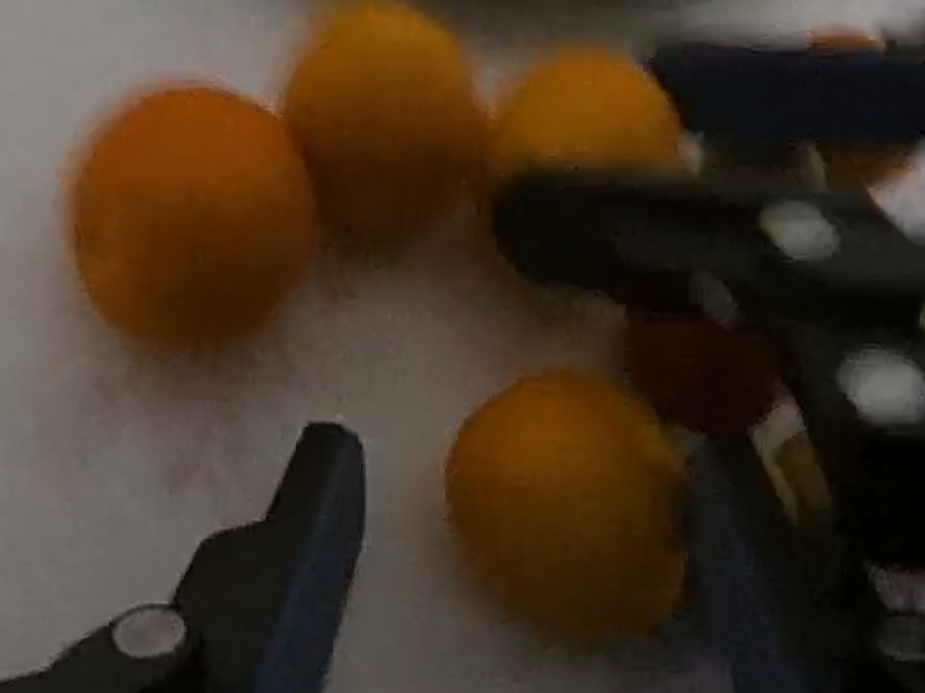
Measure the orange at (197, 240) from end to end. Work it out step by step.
Actual span ≈ 3.4 cm
Edge pixels: (152, 91), (228, 341)
Span in pixels = √((228 − 152)² + (341 − 91)²) = 261 px
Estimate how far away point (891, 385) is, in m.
0.08
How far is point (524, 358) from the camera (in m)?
0.15
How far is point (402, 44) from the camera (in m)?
0.13
